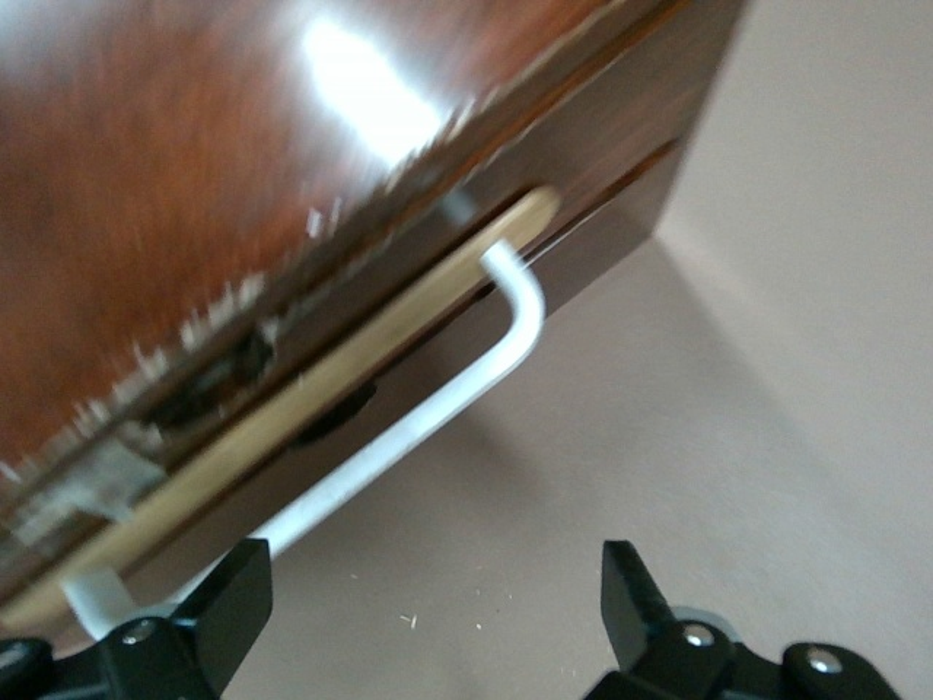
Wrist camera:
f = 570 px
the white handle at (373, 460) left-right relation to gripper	left
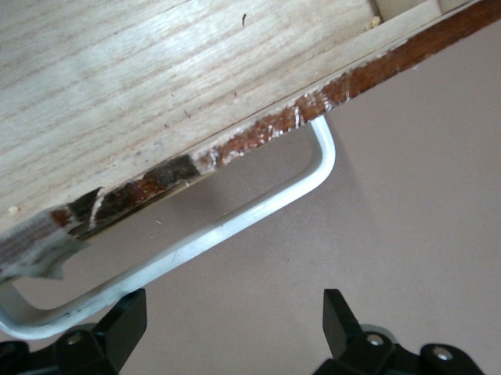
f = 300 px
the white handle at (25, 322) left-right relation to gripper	left
